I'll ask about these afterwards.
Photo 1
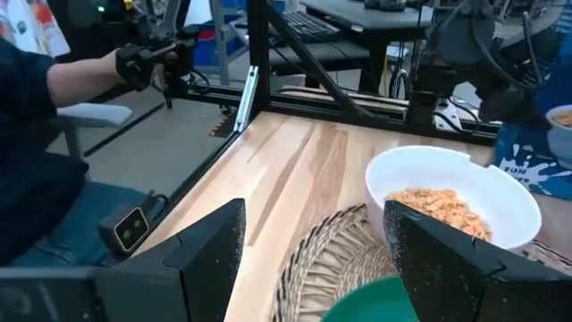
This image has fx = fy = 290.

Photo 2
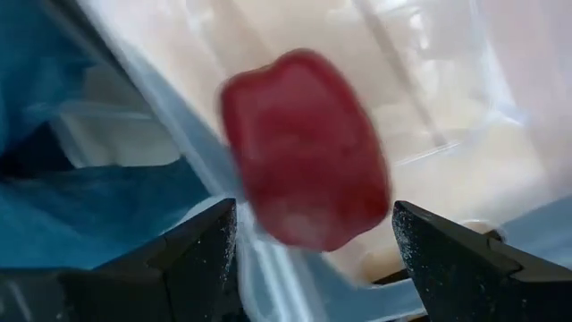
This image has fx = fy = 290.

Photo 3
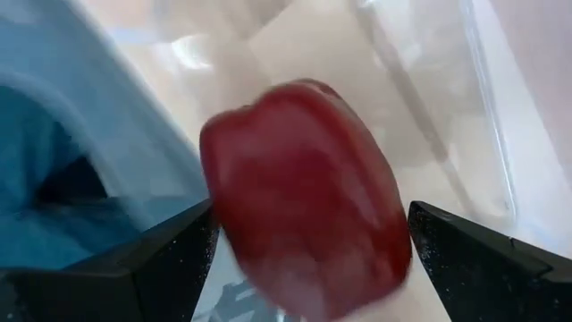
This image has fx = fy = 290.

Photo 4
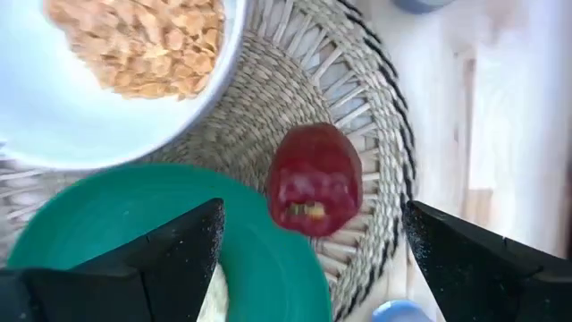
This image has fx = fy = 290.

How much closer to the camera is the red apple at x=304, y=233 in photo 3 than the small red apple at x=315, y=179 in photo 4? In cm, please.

7.3 cm

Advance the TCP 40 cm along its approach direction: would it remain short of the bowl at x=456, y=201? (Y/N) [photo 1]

N

